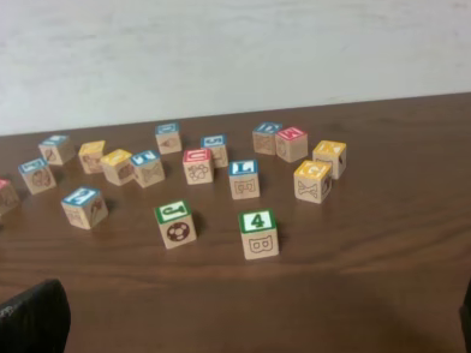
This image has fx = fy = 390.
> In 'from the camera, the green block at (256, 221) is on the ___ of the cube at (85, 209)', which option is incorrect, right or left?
Left.
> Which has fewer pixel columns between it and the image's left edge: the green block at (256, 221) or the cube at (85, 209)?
The cube.
